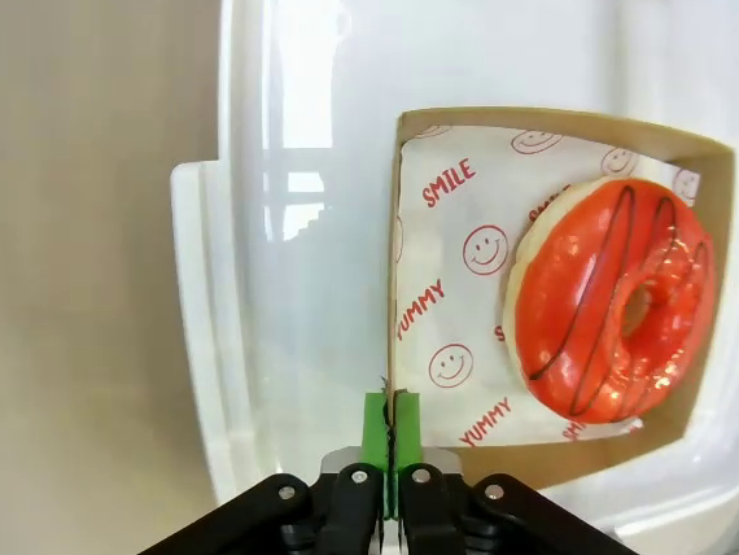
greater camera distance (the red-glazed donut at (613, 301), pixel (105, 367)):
Pixel (105, 367).
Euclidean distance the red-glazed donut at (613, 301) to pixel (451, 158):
7.4 cm.
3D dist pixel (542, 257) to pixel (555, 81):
7.1 cm.
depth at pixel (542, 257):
14.3 cm.
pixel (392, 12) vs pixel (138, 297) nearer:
Pixel (392, 12).
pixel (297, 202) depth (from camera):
16.1 cm.
